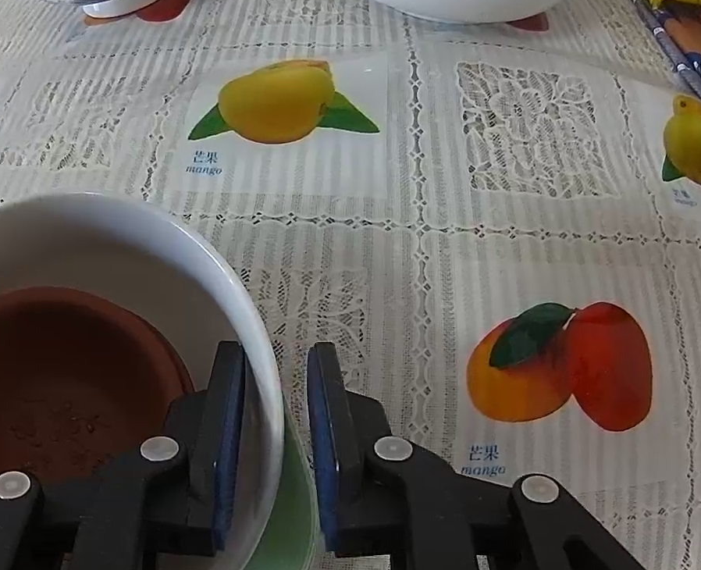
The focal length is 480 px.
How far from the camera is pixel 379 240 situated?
0.195 m

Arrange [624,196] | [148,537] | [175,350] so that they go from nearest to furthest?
[148,537] < [175,350] < [624,196]

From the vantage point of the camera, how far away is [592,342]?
178 mm

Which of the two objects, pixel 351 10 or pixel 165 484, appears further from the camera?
pixel 351 10

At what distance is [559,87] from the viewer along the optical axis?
0.232 meters

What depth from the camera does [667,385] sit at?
17.0cm

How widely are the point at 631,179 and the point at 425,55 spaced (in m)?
0.126

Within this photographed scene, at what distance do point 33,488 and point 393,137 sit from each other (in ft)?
0.651

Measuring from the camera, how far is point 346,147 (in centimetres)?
21.4

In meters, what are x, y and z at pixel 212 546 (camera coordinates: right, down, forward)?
(-0.020, 0.043, 0.067)

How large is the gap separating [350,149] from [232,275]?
0.125 metres

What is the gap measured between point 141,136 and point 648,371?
0.259 meters

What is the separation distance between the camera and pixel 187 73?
0.237 meters

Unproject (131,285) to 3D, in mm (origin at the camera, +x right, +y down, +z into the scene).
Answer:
(-62, 1, 127)

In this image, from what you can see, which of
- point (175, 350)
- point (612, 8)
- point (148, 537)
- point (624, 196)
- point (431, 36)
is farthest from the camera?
point (612, 8)

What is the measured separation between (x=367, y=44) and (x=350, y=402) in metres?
0.216

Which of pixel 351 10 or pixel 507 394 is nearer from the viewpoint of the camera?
pixel 507 394

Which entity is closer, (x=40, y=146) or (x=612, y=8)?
(x=40, y=146)

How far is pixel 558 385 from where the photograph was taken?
6.75 inches

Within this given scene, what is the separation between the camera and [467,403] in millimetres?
169

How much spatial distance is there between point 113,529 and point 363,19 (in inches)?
11.11

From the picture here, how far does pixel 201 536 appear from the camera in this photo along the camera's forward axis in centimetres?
6.6

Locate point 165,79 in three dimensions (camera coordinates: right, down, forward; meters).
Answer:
(-0.101, -0.114, 0.235)
